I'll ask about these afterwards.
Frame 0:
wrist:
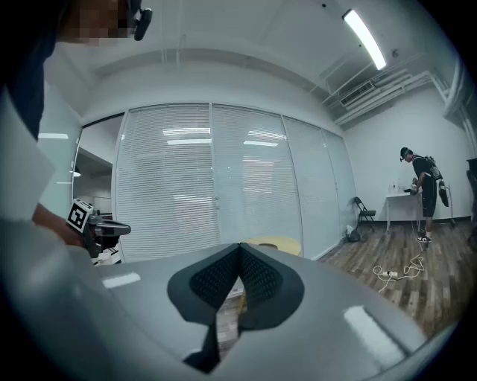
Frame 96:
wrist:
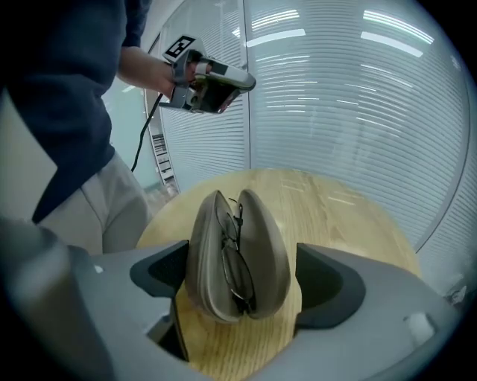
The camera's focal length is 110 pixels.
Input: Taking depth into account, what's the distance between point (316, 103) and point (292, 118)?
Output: 0.11 m.
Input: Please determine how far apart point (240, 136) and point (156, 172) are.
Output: 2.03 m.
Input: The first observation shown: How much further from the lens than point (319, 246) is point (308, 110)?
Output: 0.30 m.
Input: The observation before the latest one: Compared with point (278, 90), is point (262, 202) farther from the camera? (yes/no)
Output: No.
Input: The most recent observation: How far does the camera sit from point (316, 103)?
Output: 0.31 m.
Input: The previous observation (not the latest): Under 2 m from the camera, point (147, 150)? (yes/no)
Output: Yes.
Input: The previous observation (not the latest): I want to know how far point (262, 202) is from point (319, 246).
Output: 1.27 m.
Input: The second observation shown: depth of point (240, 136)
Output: 0.55 m.
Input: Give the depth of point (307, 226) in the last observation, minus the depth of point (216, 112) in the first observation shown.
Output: -1.05 m.
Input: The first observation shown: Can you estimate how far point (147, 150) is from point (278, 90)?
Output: 2.29 m.
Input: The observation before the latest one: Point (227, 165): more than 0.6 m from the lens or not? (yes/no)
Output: Yes.
